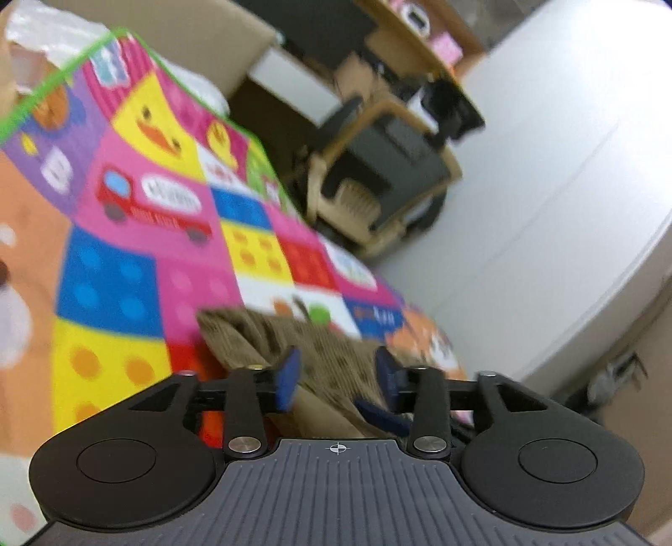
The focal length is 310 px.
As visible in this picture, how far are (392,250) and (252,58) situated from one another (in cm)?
101.4

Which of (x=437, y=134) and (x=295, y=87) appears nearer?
(x=437, y=134)

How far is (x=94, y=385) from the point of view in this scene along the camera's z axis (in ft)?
0.49

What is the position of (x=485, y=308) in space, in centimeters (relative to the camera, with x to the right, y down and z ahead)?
(48.3, 9.9, 93.5)

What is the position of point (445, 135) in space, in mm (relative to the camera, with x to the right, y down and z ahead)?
(363, -475, 929)

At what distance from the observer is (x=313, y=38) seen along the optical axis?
4.140 ft

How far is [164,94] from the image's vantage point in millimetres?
445

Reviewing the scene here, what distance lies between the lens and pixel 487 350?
0.87m

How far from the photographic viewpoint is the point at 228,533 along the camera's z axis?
36 millimetres

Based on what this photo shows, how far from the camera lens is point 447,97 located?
90.2cm

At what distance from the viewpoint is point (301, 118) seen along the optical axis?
1.36 m

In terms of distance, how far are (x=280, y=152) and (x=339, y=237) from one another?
2.026 feet

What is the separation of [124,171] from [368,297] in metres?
0.44

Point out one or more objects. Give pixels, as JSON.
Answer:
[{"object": "garment", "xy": [324, 357]}]

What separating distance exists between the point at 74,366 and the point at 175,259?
16.8 cm

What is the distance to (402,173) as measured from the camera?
1.12m

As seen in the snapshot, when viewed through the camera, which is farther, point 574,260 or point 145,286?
point 574,260

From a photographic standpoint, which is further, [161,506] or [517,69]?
[517,69]
